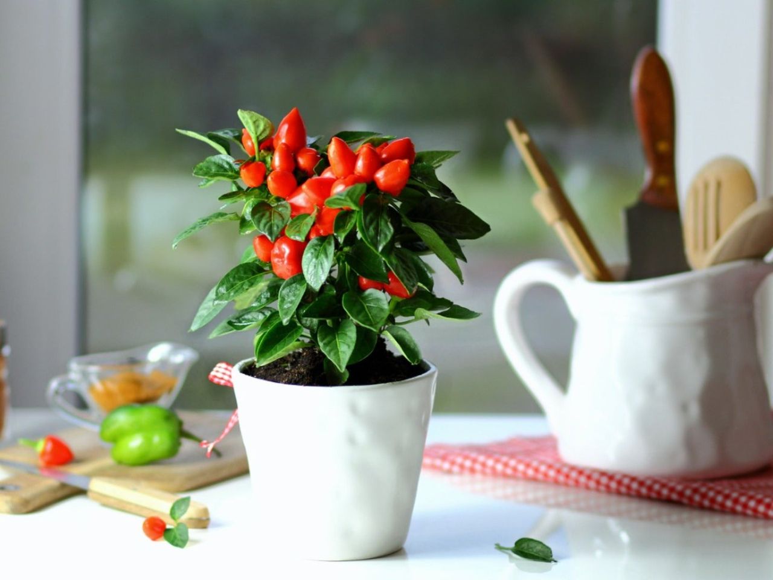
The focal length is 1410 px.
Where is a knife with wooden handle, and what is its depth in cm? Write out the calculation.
Position in the image: (659, 174)
Edges: (650, 46), (654, 276)
Size in the image = sqrt((654 - 650)^2 + (276 - 46)^2) = 230 px
Real size ≈ 17.2 cm
Depth = focal length * real size / size in the image = 1410 * 17.2 / 230 = 105.4 cm
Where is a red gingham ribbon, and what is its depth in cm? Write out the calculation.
Position in the image: (224, 381)
Edges: (209, 456), (225, 362)
Size in the image = sqrt((225 - 209)^2 + (456 - 362)^2) = 95 px
Real size ≈ 6.3 cm
Depth = focal length * real size / size in the image = 1410 * 6.3 / 95 = 93.5 cm
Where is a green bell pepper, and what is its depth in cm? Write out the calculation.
Position in the image: (143, 433)
Edges: (99, 433), (215, 450)
Size in the image = sqrt((215 - 99)^2 + (450 - 433)^2) = 117 px
Real size ≈ 9.0 cm
Depth = focal length * real size / size in the image = 1410 * 9.0 / 117 = 108.5 cm
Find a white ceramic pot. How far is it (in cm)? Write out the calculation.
Position in the image: (334, 461)
Edges: (247, 458), (420, 466)
Size in the image = sqrt((420 - 247)^2 + (466 - 458)^2) = 173 px
Real size ≈ 10.7 cm
Depth = focal length * real size / size in the image = 1410 * 10.7 / 173 = 87.2 cm
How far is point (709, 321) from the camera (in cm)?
99.9
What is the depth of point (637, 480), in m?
1.01
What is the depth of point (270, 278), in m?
0.88
